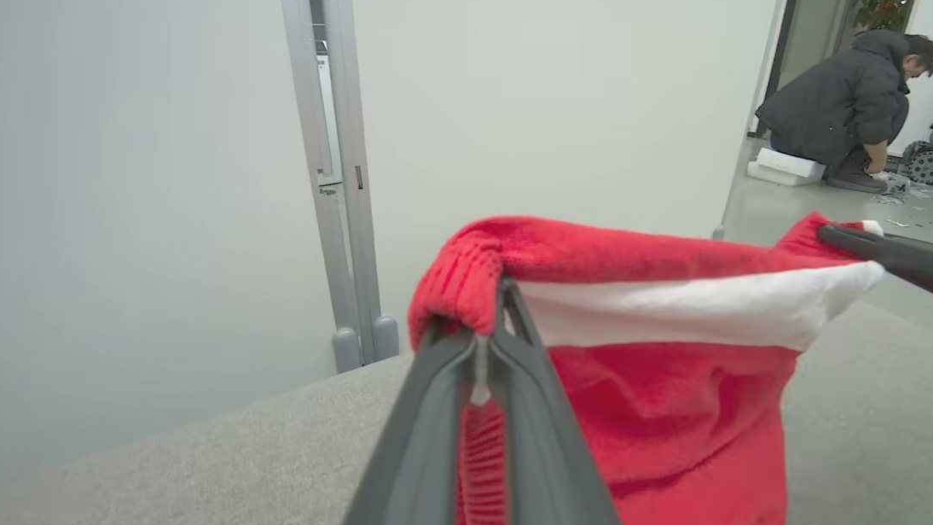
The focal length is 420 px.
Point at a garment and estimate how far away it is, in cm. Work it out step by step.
Pixel: (829, 113)
Edges: (821, 62), (874, 143)
Span in the image = √((874 - 821)² + (143 - 62)²) = 97 px
Actual span ≈ 55.4 cm
Depth = focal length × actual span / span in the image = 420 × 55.4 / 97 = 239.9 cm
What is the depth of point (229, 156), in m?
0.513
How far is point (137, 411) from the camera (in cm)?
56.7
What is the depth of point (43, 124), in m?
0.414
